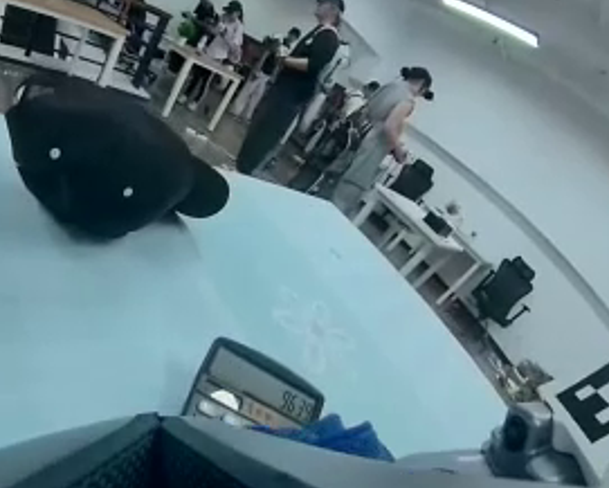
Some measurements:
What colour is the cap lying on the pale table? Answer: Black.
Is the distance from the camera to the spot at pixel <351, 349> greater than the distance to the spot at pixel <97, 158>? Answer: Yes
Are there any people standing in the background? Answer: Yes, there are several.
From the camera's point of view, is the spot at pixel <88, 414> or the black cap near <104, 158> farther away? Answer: The black cap near <104, 158>
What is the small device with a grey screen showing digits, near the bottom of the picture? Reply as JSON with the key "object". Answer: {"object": "calculator"}
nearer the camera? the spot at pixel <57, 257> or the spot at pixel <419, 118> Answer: The spot at pixel <57, 257>
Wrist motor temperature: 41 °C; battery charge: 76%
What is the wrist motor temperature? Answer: The wrist motor temperature is 41 °C.
